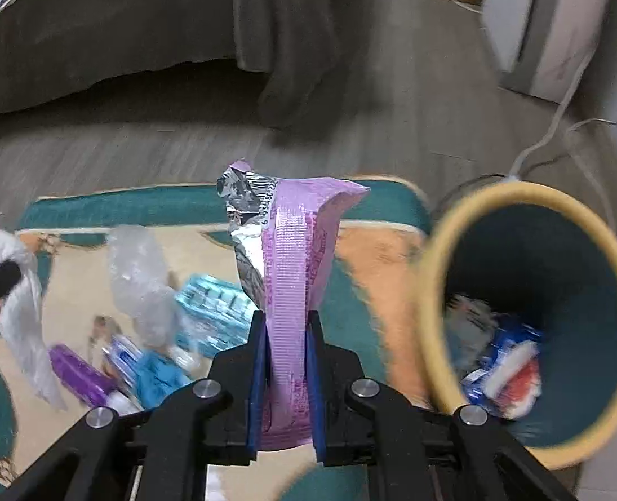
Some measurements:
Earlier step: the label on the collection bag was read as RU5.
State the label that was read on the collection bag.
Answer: The collection bag's label was read as RU5.
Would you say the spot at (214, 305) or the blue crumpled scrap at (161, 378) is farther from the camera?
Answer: the spot at (214, 305)
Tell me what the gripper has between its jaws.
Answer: A crumpled pink and silver wrapper.
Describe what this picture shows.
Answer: A black gripper holds a shiny crumpled wrapper above a patterned rug strewn with litter, beside a round bin with some rubbish inside.
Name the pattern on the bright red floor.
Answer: The floor is grey, with a wood-plank look.
